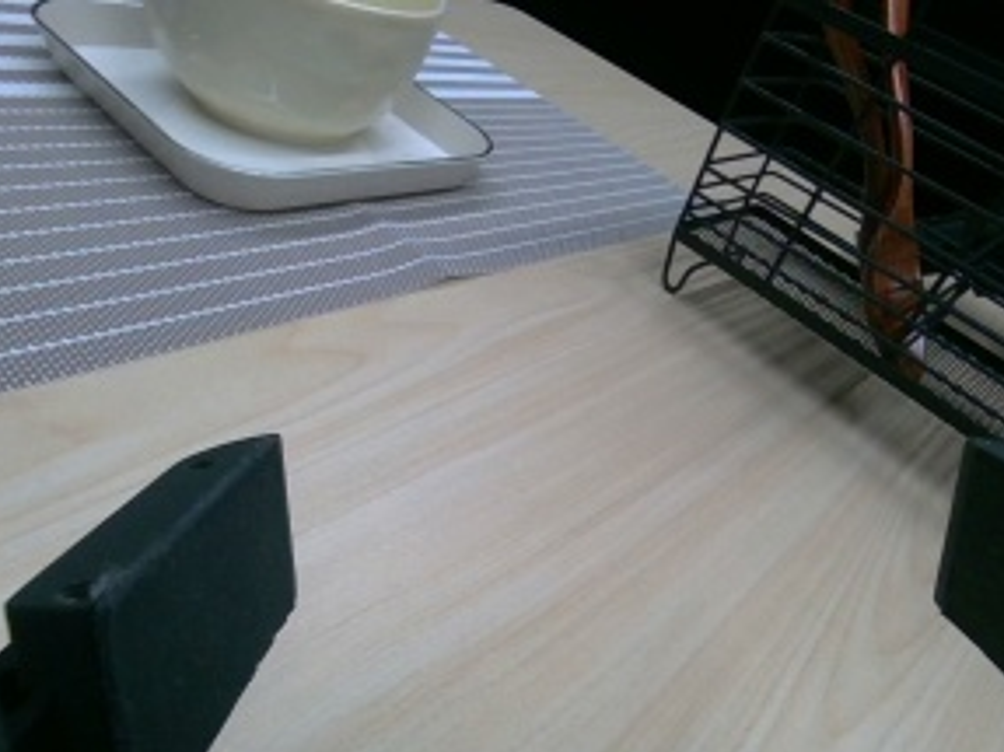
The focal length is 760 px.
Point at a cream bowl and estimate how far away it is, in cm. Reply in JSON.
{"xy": [295, 64], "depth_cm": 27.8}
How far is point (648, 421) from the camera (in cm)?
26.0
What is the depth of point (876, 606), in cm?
22.8
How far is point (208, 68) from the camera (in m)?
0.284
